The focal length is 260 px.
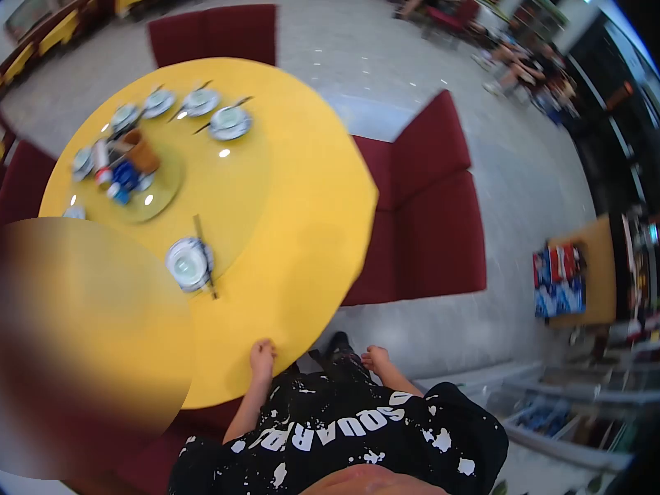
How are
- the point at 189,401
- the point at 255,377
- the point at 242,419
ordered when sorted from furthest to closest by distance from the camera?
the point at 189,401 > the point at 255,377 > the point at 242,419

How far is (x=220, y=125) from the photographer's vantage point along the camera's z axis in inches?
30.15

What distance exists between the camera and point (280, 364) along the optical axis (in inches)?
27.30

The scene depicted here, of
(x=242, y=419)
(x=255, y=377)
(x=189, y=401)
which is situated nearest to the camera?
(x=242, y=419)

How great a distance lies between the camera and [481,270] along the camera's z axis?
0.694 metres

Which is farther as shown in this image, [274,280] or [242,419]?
[274,280]

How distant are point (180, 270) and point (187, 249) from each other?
69 mm

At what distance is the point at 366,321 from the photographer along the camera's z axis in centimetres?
158.4

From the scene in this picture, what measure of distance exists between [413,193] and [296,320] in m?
0.637

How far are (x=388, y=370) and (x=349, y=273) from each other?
0.322 m

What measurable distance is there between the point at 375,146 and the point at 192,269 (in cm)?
116.8

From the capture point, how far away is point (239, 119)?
77.1 centimetres

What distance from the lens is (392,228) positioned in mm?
1119

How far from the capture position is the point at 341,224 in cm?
81.2

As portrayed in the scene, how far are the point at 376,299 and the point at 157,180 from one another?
3.371 feet

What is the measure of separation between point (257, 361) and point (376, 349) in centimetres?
35.4

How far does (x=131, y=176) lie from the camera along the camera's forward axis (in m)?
0.658

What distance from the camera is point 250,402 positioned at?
0.509m

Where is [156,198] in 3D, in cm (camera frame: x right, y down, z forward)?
(-289.7, -83.3, 350.4)

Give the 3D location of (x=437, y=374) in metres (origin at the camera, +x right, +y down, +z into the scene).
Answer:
(0.805, 0.920, 1.578)

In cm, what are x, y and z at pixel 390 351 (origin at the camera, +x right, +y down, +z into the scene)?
(41.5, 68.5, 156.5)
